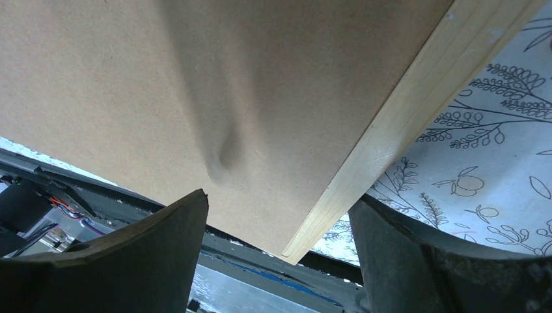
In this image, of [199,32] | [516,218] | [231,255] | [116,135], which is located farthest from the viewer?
[231,255]

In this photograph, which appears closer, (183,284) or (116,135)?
(183,284)

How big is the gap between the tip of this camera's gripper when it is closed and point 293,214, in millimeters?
19

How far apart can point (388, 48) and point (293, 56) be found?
0.094 ft

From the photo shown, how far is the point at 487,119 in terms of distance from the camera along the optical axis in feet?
0.303

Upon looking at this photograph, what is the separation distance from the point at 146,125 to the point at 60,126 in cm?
8.4

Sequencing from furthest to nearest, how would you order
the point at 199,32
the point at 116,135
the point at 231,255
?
1. the point at 231,255
2. the point at 116,135
3. the point at 199,32

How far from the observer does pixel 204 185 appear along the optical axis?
173 millimetres

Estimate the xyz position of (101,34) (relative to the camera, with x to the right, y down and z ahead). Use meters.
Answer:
(-0.071, -0.050, 0.112)

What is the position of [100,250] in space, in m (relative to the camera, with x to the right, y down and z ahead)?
(-0.045, 0.023, 0.070)

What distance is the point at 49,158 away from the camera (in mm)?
322

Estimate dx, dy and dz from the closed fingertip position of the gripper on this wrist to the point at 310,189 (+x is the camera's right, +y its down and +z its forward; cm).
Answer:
(1.6, -0.4, -1.2)

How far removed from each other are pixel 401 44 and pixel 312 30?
0.025 meters

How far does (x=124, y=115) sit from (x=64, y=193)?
0.328m

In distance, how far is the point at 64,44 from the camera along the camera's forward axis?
0.409 ft

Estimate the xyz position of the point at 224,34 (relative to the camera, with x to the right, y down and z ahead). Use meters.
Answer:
(-0.018, -0.041, 0.093)

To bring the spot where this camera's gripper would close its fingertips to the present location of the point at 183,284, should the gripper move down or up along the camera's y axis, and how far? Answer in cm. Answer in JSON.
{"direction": "down", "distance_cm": 3.2}

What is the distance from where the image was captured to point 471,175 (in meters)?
0.111

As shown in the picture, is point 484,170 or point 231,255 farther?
point 231,255

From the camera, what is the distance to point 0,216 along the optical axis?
378 mm

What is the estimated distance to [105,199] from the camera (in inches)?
13.71

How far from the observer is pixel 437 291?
64 mm

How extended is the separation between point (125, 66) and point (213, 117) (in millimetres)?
43

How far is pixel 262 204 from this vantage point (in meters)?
0.164

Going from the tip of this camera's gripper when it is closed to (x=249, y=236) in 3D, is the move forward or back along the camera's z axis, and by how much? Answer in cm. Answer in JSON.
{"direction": "forward", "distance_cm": 5.4}
